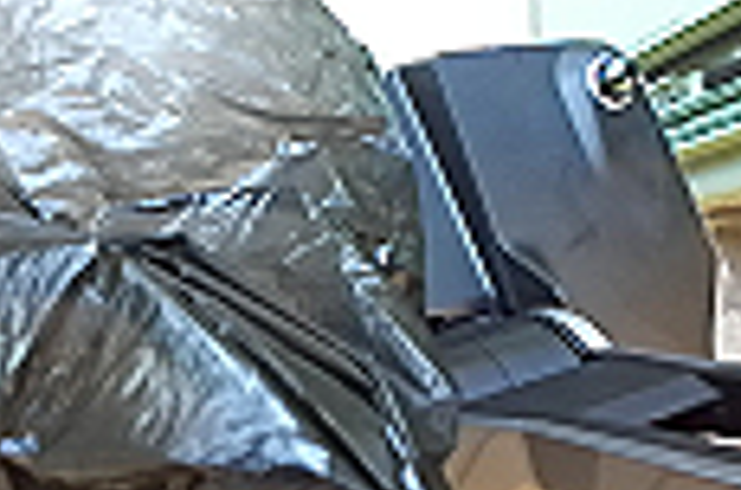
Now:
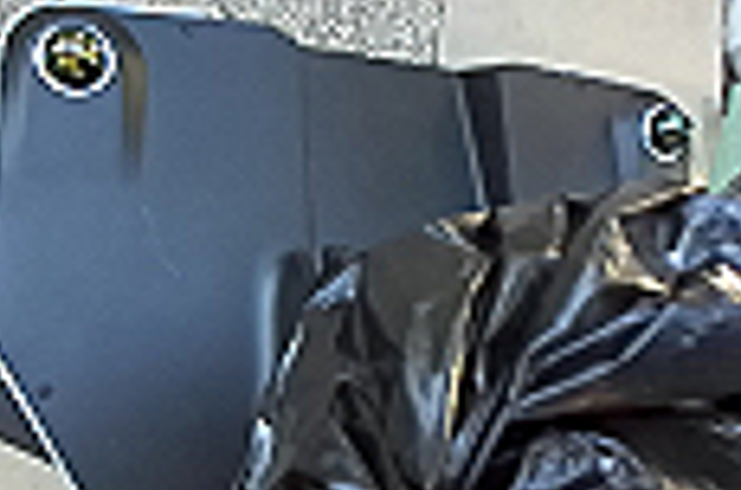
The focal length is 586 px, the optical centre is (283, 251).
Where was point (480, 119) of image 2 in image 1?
[427, 114]
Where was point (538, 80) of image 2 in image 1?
[475, 61]
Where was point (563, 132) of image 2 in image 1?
[512, 107]
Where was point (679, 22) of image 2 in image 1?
out of view
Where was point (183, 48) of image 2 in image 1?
hidden
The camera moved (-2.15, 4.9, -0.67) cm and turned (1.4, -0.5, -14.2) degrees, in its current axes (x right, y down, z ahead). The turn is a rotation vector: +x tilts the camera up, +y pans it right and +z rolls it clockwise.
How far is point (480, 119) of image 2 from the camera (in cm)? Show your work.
Match in image 1: (427, 114)
Lens distortion: small
Without the rotation = (427, 114) rotated by (-1.4, 0.5, 14.2) degrees = (459, 169)
Shift in y = 169 - 119 = 50 px
Pixels from centre = 169 - 251 = -82 px
Depth = (focal length · move down - pixels from centre · move ahead) / shift = (586 · 4.9 - (-82) · (-0.67)) / 50 = (2871.4 - 54.94) / 50 = 2816.46 / 50 = 56.3 cm
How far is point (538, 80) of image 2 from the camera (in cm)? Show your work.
Match in image 1: (475, 61)
Lens distortion: small
Without the rotation = (475, 61) rotated by (-1.4, 0.5, 14.2) degrees = (518, 129)
Shift in y = 129 - 80 = 49 px
Pixels from centre = 129 - 251 = -122 px
Depth = (focal length · move down - pixels from centre · move ahead) / shift = (586 · 4.9 - (-122) · (-0.67)) / 49 = (2871.4 - 81.74) / 49 = 2789.66 / 49 = 56.9 cm
